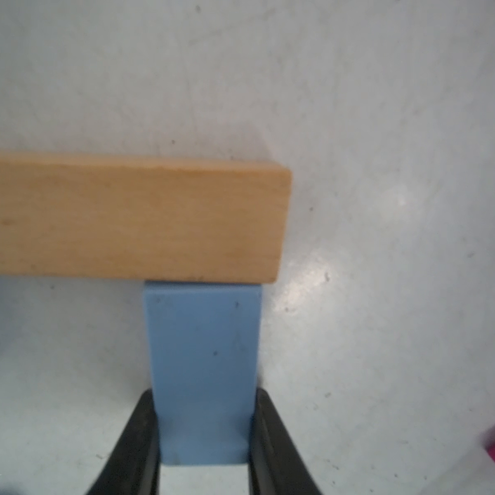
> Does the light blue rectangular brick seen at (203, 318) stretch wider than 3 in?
No
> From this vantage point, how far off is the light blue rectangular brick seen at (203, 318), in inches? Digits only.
2.6
